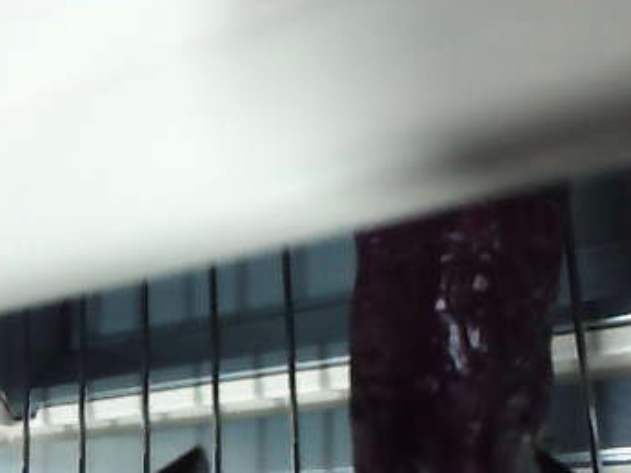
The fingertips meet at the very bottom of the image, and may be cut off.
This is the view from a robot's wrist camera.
### Camera view: the eggplant at pixel x=446, y=424 left or right of the gripper?
right

### How far ahead of the fingertips is the eggplant at pixel x=446, y=424, measured along the gripper's pointing direction?
0.005 meters

### Using the camera on my hand, how far up or down is the eggplant at pixel x=446, y=424 from where I point?
0.005 meters up

